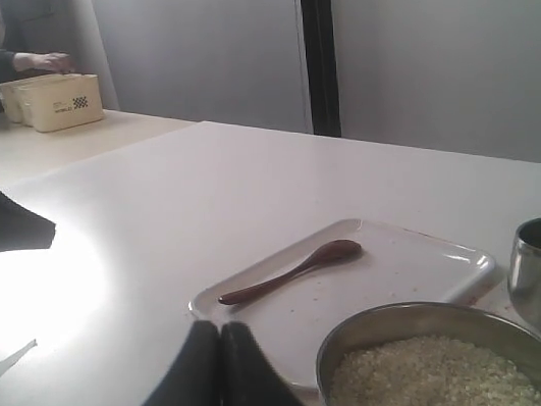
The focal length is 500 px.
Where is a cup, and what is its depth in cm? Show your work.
Location: (524, 283)
Endpoints: (524, 223), (524, 318)
Apparent size = 318 - 223 = 95 px
True size ≈ 7.7 cm
Distance = focal length * true size / apparent size = 500 * 7.7 / 95 = 40.5 cm
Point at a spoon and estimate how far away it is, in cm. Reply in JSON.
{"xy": [338, 250], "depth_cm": 56.6}
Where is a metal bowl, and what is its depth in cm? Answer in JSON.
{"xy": [381, 325], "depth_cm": 36.0}
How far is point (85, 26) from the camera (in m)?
2.693
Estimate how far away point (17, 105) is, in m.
1.893
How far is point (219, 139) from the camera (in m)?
1.219
